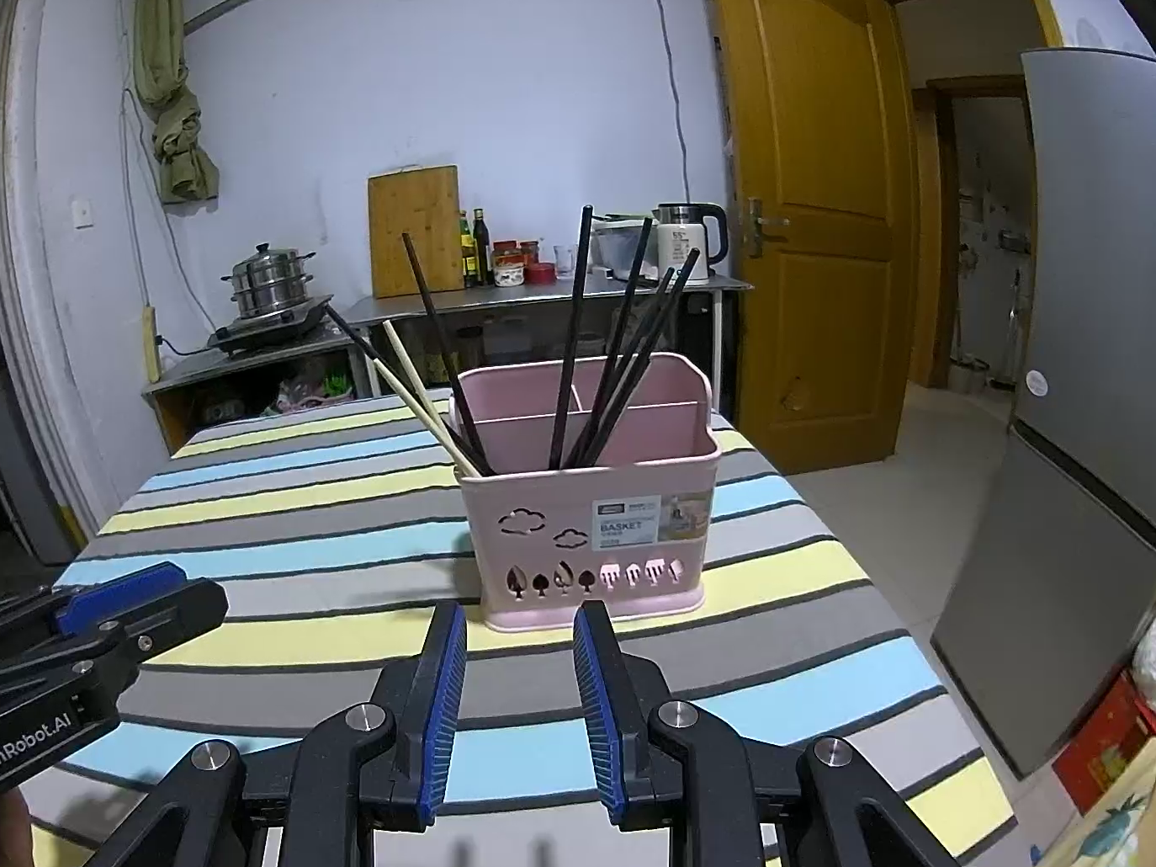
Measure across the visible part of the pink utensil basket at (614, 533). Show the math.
Real size ≈ 13.8 cm
Edge pixels: (465, 503), (715, 477)
Apparent size = √((715 - 465)² + (503 - 477)²) = 251 px
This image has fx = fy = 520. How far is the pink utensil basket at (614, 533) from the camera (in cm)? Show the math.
Distance = focal length × real size / apparent size = 520 × 13.8 / 251 = 28.6 cm
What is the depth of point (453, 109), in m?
1.407
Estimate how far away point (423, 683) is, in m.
0.087
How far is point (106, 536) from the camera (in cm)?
47.7
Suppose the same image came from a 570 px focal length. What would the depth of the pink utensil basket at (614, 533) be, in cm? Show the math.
Distance = focal length × real size / apparent size = 570 × 13.8 / 251 = 31.3 cm
